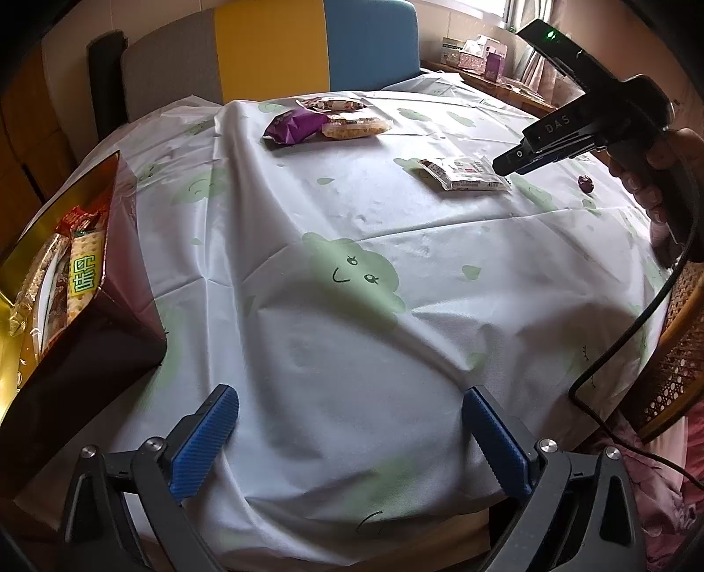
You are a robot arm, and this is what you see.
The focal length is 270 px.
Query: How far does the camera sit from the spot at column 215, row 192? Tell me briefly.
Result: From the lens, the spot at column 215, row 192 is about 18.9 cm away.
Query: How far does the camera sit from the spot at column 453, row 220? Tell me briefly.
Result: From the lens, the spot at column 453, row 220 is about 17.2 cm away.
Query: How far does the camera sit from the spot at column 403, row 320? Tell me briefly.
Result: From the lens, the spot at column 403, row 320 is about 12.5 cm away.
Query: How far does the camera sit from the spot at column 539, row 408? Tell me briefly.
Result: From the lens, the spot at column 539, row 408 is about 10.4 cm away.
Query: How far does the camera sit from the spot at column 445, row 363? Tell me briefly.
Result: From the lens, the spot at column 445, row 363 is about 11.5 cm away.
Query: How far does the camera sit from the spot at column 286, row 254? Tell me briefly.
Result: From the lens, the spot at column 286, row 254 is about 14.1 cm away.
